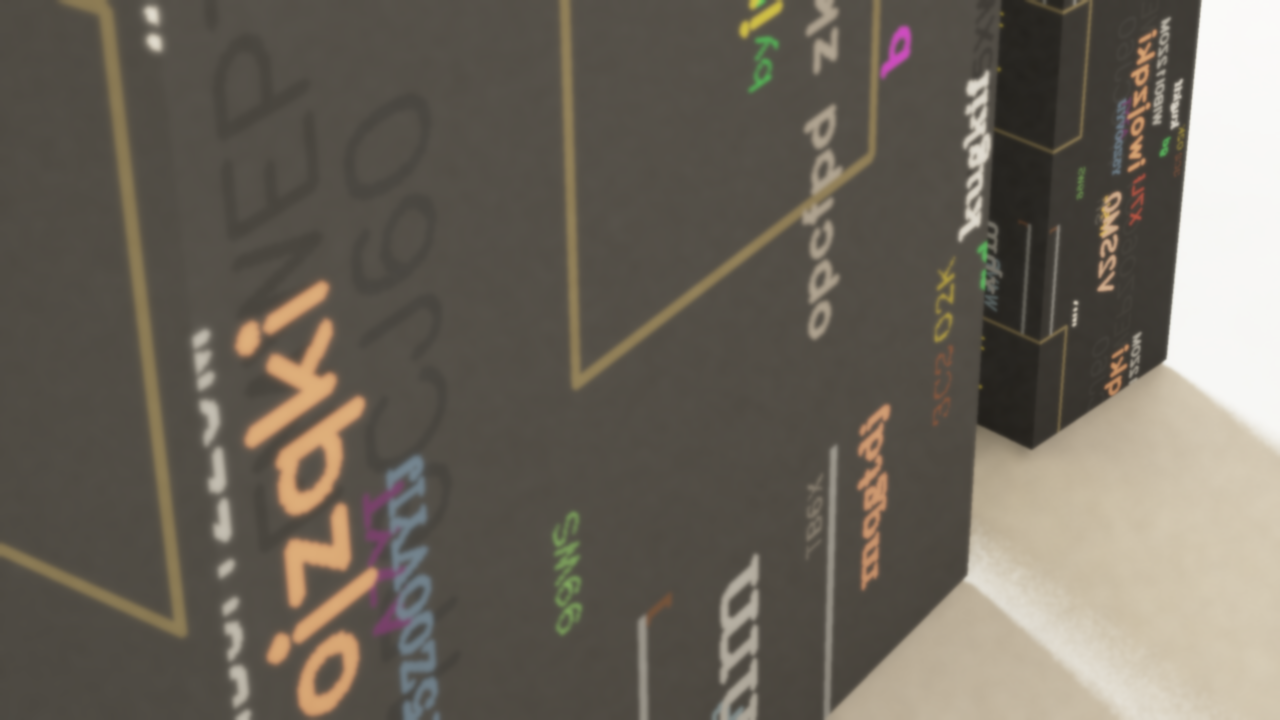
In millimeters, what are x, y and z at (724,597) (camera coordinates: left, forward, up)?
(-11, 386, -31)

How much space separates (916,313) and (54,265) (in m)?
0.158

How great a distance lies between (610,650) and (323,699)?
59mm

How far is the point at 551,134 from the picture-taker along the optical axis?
31.7 cm

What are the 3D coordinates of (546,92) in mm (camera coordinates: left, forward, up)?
(10, 314, 29)

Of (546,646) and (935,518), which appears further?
(935,518)

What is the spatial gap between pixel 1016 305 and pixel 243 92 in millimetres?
224

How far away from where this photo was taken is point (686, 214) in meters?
0.347

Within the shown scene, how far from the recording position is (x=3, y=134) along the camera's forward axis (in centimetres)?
27.9

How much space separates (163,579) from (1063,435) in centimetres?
22.6

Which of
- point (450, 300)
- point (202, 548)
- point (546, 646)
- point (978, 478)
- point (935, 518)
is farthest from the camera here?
point (978, 478)

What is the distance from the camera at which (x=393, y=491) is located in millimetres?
312

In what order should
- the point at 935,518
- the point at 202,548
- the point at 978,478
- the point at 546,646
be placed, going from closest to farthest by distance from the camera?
1. the point at 202,548
2. the point at 546,646
3. the point at 935,518
4. the point at 978,478

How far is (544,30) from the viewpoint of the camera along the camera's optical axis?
31.0cm

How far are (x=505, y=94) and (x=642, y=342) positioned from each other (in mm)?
50

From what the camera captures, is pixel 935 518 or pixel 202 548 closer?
pixel 202 548

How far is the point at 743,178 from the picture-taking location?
14.02 inches

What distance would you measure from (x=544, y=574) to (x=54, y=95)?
0.322ft

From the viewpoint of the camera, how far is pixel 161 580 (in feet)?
0.975

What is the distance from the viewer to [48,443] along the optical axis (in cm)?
29.8

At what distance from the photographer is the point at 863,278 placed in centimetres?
39.2

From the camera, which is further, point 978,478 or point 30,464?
point 978,478

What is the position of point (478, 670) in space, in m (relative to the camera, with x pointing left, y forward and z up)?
(0.019, 0.339, -0.036)
